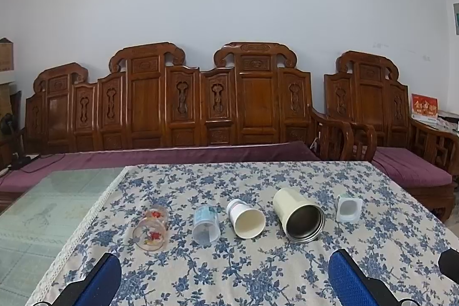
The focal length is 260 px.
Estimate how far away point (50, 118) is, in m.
1.556
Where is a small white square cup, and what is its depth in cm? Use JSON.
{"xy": [348, 208], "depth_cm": 57.9}
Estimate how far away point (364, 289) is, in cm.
8.1
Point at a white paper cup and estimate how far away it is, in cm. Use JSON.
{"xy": [246, 219], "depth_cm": 53.5}
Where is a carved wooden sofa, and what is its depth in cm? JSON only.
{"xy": [208, 114], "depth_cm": 155.8}
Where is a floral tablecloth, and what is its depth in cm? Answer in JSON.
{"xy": [226, 298], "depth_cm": 39.6}
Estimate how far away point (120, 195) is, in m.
0.740
